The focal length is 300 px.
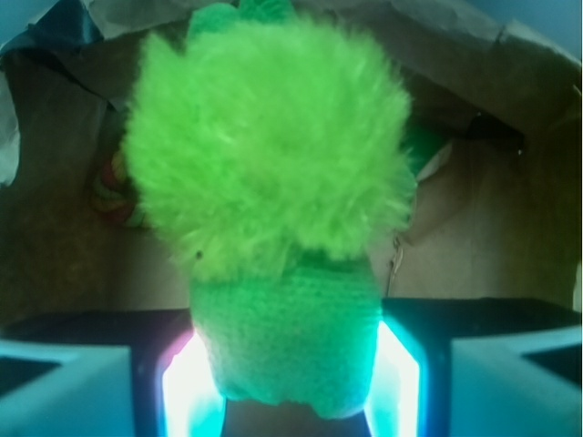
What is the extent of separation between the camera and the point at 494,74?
0.12 meters

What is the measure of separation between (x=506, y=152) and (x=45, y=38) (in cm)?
24.4

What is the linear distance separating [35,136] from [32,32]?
7.2 centimetres

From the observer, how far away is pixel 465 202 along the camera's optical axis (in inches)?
7.84

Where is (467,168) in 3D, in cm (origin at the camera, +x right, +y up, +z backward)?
(12.8, 3.6, -19.6)

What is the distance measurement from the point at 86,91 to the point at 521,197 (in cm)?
26.1

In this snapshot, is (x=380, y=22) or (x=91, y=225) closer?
(x=380, y=22)

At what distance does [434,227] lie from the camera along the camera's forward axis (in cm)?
20.1

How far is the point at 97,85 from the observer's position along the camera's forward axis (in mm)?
160

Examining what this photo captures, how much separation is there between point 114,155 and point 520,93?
222mm

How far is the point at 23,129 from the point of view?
134mm

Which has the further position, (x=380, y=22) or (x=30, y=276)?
(x=30, y=276)

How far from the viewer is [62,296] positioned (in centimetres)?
17.8

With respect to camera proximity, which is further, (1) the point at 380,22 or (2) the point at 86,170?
(2) the point at 86,170

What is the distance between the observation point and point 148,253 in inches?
8.01

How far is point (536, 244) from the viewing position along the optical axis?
161 millimetres

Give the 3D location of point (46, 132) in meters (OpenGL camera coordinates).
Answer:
(-0.120, 0.047, -0.147)

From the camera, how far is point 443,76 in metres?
0.14

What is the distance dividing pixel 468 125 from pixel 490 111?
6.2 cm

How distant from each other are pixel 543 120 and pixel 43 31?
0.666 ft

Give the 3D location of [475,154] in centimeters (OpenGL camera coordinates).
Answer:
(13.3, 4.6, -19.5)
